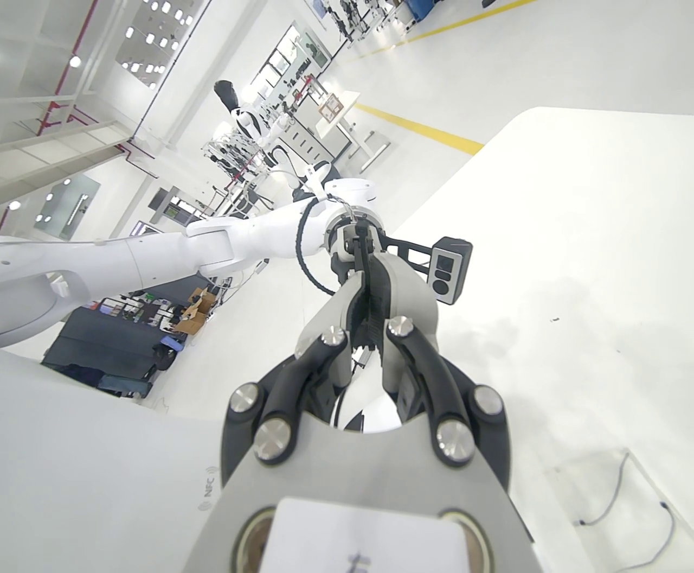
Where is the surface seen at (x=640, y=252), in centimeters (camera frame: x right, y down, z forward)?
(39.5, -2.2, 35.2)

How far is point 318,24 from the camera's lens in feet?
19.002

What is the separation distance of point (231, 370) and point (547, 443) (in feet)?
9.735

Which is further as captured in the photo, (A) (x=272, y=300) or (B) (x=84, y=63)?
(B) (x=84, y=63)

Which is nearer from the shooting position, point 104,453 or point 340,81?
point 104,453

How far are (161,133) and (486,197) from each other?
782.8 centimetres

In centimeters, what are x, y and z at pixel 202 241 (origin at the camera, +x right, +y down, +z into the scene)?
(-30.2, -4.8, 43.9)

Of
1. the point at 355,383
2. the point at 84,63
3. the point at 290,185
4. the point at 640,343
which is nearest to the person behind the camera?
the point at 640,343

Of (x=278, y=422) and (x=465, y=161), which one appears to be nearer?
(x=278, y=422)

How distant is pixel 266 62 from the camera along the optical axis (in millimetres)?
5592

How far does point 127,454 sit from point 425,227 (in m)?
0.669

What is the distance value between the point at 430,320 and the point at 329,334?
0.040 metres

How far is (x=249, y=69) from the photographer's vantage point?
574.8 cm

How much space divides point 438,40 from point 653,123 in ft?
12.860

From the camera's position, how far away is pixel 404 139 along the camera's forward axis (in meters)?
2.559

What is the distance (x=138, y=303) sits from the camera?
4066mm

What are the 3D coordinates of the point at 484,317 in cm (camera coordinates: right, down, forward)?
(22.0, 9.4, 45.5)

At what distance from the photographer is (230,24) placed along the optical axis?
536.0 cm

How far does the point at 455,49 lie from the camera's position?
8.929ft

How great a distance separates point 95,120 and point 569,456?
344.25 inches

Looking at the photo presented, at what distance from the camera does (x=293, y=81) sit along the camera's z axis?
5.796m

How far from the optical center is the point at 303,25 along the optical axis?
18.720 ft

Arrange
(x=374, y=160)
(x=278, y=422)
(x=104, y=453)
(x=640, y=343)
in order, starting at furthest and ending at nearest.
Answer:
(x=374, y=160)
(x=640, y=343)
(x=104, y=453)
(x=278, y=422)
